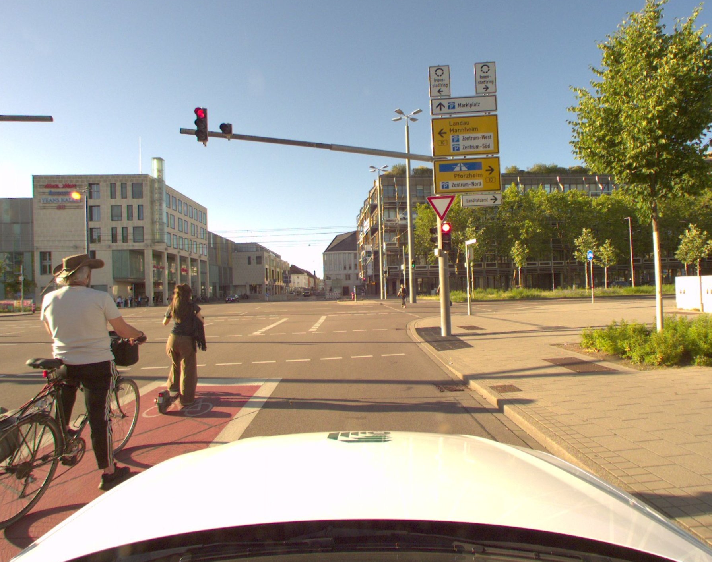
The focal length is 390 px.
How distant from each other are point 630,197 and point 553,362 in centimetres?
369

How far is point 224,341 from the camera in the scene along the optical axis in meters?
10.9

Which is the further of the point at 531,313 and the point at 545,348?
the point at 531,313

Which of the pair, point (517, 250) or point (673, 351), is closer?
point (673, 351)

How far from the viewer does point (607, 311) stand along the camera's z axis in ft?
55.5

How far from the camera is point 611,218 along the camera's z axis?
67.8 metres

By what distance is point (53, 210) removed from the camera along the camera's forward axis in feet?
198

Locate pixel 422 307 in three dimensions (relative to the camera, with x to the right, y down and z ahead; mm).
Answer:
(4229, 1695, 24578)

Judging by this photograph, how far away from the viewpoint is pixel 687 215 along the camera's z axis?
215ft

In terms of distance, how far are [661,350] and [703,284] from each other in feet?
42.0

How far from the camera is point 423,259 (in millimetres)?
67786

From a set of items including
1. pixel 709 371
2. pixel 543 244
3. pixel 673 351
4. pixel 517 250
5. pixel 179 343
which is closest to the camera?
pixel 179 343

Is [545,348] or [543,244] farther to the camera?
[543,244]

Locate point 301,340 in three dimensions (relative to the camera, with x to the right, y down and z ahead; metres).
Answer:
(-1.59, 1.70, 11.11)

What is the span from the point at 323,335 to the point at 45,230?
2689 inches

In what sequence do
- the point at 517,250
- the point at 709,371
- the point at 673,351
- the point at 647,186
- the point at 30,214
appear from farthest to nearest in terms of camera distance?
the point at 30,214
the point at 517,250
the point at 647,186
the point at 673,351
the point at 709,371

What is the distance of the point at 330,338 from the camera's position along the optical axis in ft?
37.9

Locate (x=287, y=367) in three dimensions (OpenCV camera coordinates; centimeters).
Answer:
(-127, 161, 717)

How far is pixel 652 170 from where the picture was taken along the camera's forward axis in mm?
7172

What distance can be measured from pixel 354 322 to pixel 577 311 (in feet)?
32.8

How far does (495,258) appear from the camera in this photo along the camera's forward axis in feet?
225

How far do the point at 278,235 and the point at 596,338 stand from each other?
32181 millimetres

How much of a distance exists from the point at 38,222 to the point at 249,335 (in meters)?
67.2
